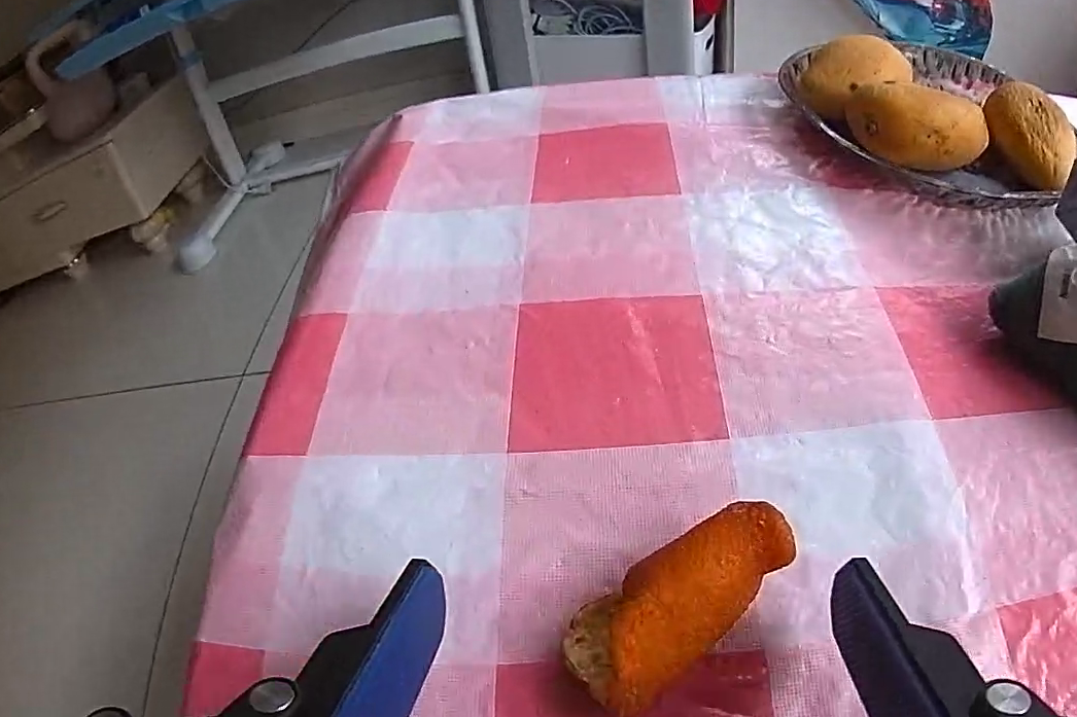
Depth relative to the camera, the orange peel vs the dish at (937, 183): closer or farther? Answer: closer
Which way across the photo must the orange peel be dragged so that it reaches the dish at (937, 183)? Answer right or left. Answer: right
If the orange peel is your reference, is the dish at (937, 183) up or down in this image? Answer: up
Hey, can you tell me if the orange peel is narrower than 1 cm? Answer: No.
